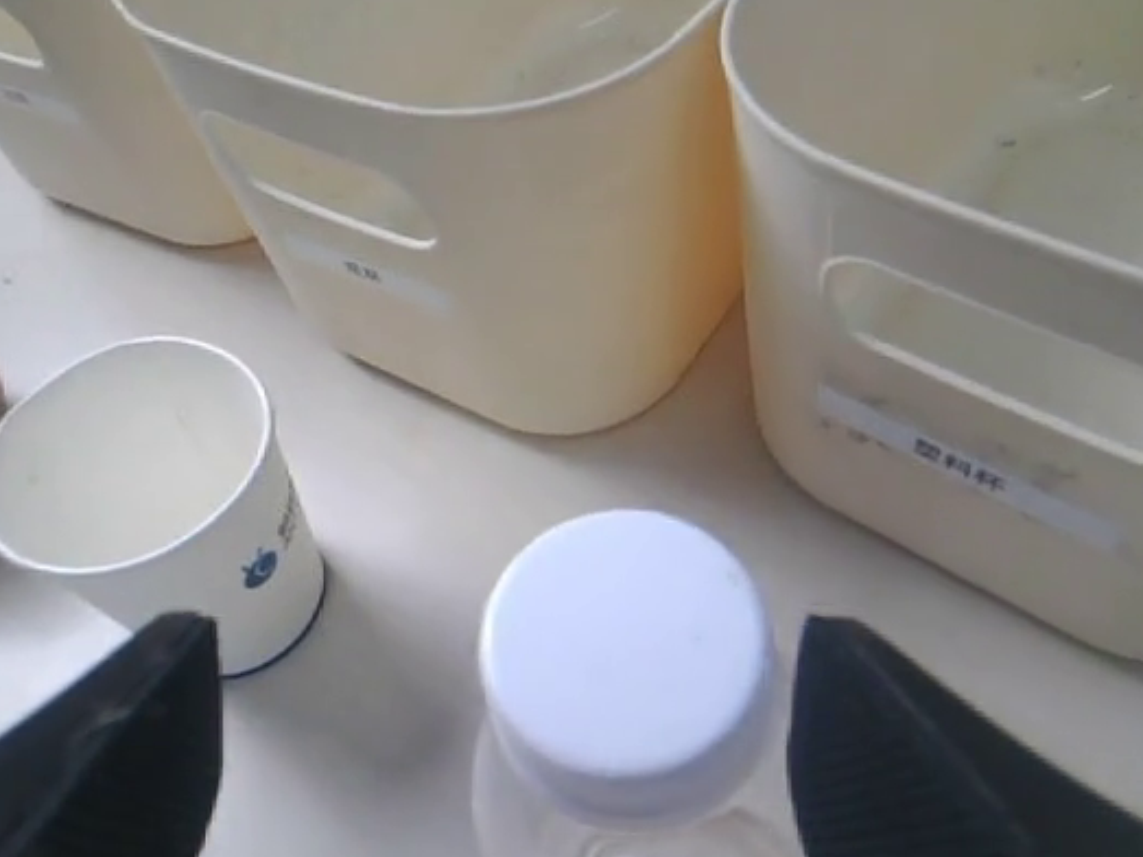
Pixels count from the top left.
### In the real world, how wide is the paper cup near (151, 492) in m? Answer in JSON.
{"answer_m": 0.096}

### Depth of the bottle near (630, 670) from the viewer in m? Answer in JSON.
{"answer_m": 0.137}

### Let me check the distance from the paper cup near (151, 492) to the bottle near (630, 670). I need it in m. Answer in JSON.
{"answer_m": 0.226}

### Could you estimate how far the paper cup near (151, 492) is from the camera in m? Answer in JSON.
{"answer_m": 0.326}

